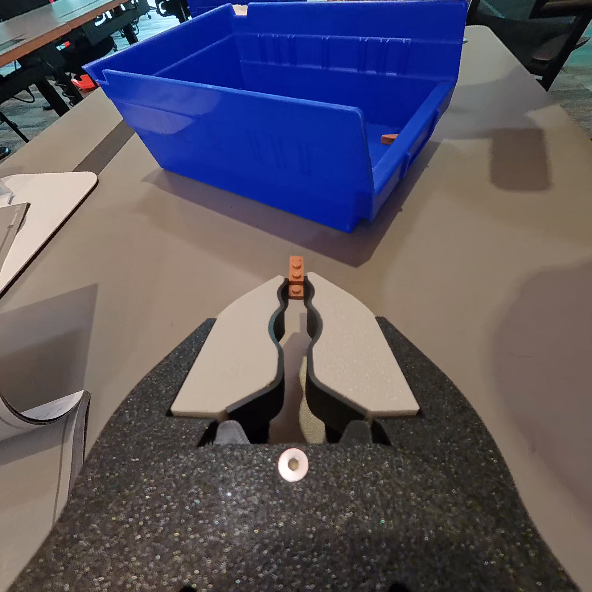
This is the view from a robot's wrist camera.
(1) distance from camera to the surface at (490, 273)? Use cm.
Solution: 18.8
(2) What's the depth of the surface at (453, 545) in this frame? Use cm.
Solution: 4.0
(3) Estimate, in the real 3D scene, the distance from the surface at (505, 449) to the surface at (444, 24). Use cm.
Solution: 33.9
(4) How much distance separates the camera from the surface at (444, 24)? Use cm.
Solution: 22.4
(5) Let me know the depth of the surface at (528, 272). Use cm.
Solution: 18.5
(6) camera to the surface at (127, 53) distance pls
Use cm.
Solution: 24.9
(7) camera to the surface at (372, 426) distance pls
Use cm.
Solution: 6.2
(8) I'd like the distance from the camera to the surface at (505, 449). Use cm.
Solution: 13.1
